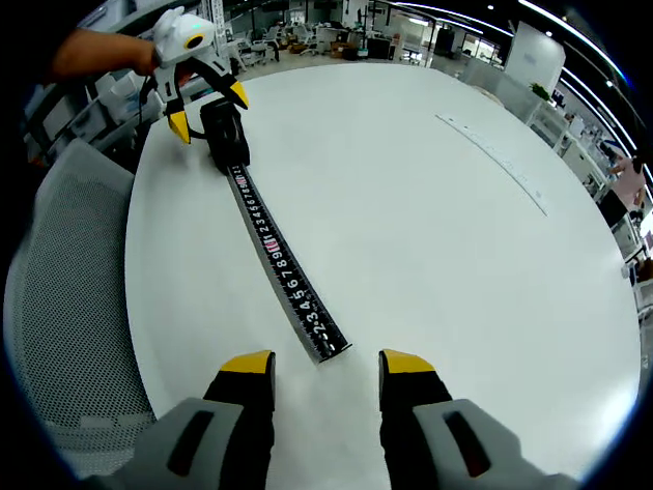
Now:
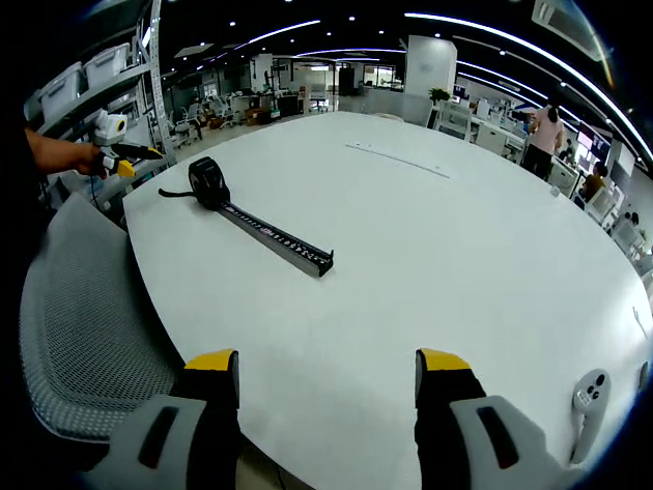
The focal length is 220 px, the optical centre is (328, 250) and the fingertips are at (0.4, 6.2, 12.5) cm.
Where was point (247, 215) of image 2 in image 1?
[253, 192]
